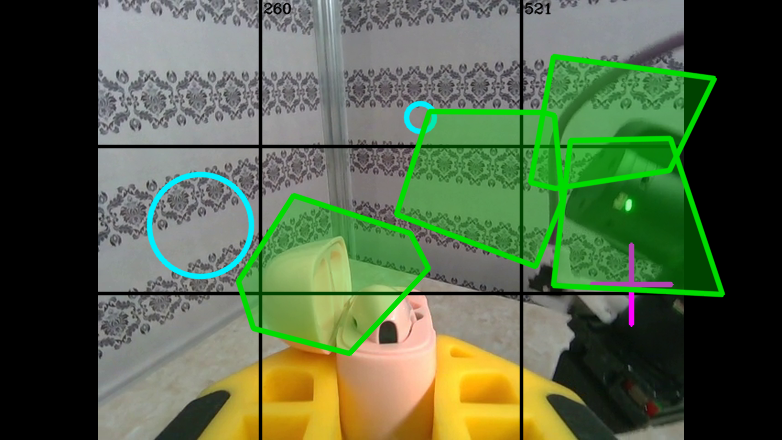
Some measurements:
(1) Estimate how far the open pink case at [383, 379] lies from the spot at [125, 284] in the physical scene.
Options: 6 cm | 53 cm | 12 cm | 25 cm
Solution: 53 cm
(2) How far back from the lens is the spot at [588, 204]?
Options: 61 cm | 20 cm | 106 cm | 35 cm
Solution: 20 cm
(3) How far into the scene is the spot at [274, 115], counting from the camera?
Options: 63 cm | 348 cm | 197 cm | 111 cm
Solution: 63 cm
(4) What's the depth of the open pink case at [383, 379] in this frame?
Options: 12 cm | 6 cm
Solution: 6 cm
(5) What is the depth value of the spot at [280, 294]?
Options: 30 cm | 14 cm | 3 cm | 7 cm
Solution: 7 cm
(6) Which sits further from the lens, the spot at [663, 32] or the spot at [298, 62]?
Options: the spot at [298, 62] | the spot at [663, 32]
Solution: the spot at [298, 62]
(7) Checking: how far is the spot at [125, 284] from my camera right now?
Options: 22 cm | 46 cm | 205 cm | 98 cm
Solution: 46 cm
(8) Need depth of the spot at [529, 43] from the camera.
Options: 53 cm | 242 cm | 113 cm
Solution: 53 cm
